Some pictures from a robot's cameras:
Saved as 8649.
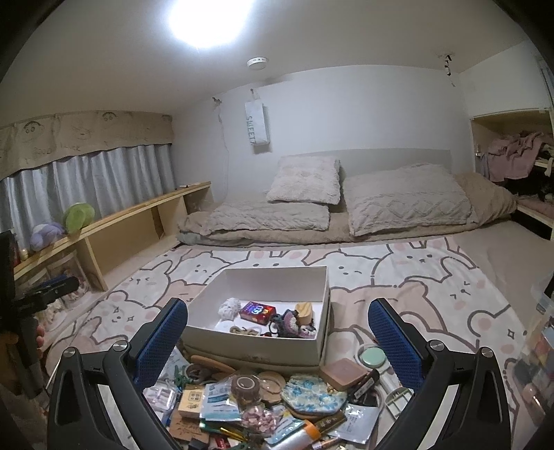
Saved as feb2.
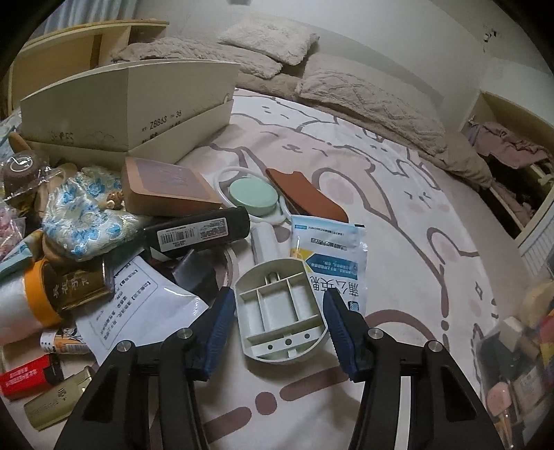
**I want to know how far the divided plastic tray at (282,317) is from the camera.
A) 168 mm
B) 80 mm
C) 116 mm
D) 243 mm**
C

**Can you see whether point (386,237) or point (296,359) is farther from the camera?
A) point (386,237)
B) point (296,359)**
A

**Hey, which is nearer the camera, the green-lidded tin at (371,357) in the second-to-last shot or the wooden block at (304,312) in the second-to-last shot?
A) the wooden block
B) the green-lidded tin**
B

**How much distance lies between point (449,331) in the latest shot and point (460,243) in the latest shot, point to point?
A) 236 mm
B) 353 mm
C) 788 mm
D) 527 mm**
A

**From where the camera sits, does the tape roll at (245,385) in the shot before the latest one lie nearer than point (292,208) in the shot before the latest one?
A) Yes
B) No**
A

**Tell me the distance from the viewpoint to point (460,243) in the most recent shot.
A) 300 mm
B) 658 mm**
A

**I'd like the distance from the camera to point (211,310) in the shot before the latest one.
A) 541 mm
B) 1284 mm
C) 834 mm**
A

